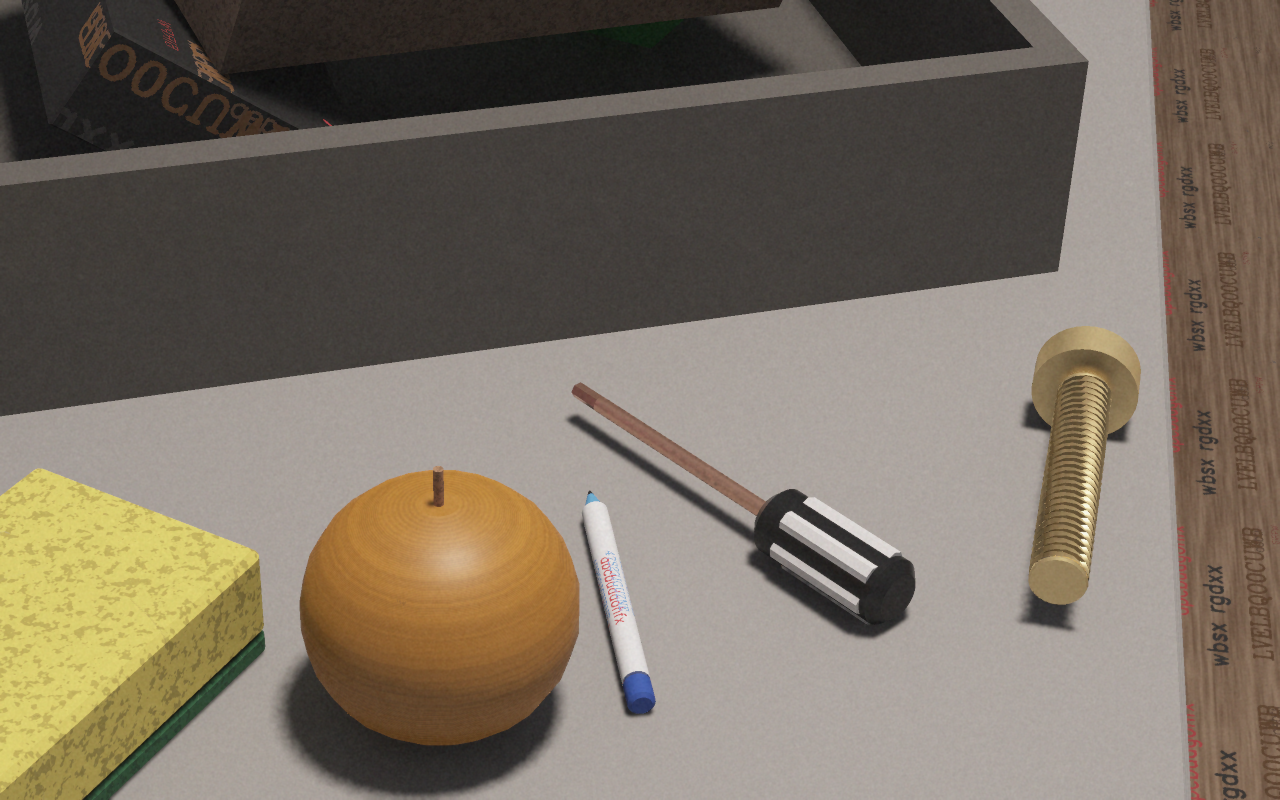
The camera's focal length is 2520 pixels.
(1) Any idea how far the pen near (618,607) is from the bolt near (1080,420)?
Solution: About 14.6 centimeters
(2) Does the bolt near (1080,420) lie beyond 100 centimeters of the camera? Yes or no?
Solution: No
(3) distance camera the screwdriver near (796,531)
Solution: About 66.1 centimeters
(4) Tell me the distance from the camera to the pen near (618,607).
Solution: About 65.0 centimeters
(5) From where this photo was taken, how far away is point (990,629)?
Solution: About 65.8 centimeters
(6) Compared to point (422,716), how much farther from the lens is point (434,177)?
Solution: About 13.6 centimeters
